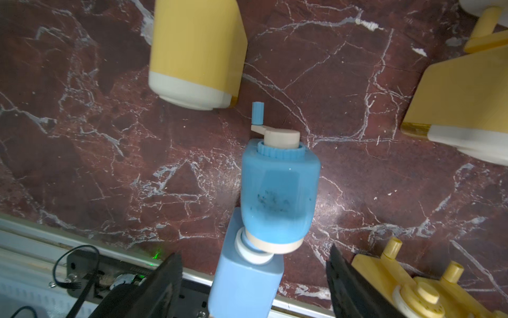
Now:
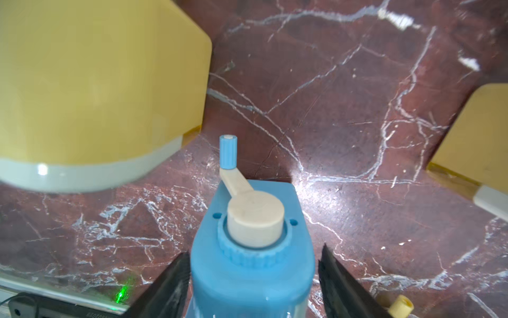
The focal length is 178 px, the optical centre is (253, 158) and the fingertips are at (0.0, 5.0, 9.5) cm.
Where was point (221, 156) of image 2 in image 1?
[253, 115]
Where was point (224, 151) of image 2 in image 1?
[255, 111]
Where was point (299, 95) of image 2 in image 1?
[305, 76]
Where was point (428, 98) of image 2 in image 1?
[395, 76]
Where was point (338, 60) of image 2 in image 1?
[331, 51]
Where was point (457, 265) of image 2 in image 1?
[437, 213]
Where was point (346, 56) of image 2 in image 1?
[336, 48]
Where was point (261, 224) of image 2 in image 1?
[287, 133]
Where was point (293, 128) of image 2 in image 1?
[301, 100]
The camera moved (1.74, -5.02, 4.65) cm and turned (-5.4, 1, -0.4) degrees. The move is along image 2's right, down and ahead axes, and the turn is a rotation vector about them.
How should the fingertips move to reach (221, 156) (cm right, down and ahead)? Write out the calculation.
Same point in image 1: (253, 115)
Lens distortion: small
Corrected for the turn = (253, 115) rotated by (5.4, -1, 0.4) degrees = (250, 97)
Disparity in y = 97 − 156 = -59 px
Pixels from centre = 97 − 158 = -61 px
Depth = (focal length × move down − pixels from centre × move ahead) ÷ disparity = (178 × (-5.02) − (-61) × 4.65) ÷ (-59) = (-893.56 − (-283.65)) ÷ (-59) = -609.91 ÷ (-59) = 10.3 cm
Right of the camera = (x − centre x) × depth ÷ focal length = (221 − 253) × 10.3 ÷ 178 = -1.9 cm
Down from the camera = (y − centre y) × depth ÷ focal length = (156 − 158) × 10.3 ÷ 178 = -0.1 cm
From the fingertips = (right, down, depth) − fingertips = (-1.9, -0.1, 10.3) − (0.0, 5.0, 9.5) = (-1.9, -5.1, 0.8) cm
Would closing now pinch that exact spot? no
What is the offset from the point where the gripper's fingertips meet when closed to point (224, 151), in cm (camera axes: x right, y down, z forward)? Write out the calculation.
Same point in image 1: (255, 111)
Lens distortion: small
Corrected for the turn = (255, 111) rotated by (5.4, -1, 0.4) degrees = (252, 93)
Disparity in y = 93 − 151 = -58 px
Pixels from centre = 93 − 158 = -65 px
Depth = (focal length × move down − pixels from centre × move ahead) ÷ disparity = (178 × (-5.02) − (-65) × 4.65) ÷ (-58) = (-893.56 − (-302.25)) ÷ (-58) = -591.31 ÷ (-58) = 10.2 cm
Right of the camera = (x − centre x) × depth ÷ focal length = (224 − 253) × 10.2 ÷ 178 = -1.7 cm
Down from the camera = (y − centre y) × depth ÷ focal length = (151 − 158) × 10.2 ÷ 178 = -0.4 cm
From the fingertips = (right, down, depth) − fingertips = (-1.7, -0.4, 10.2) − (0.0, 5.0, 9.5) = (-1.7, -5.4, 0.7) cm
Would closing now pinch that exact spot? no
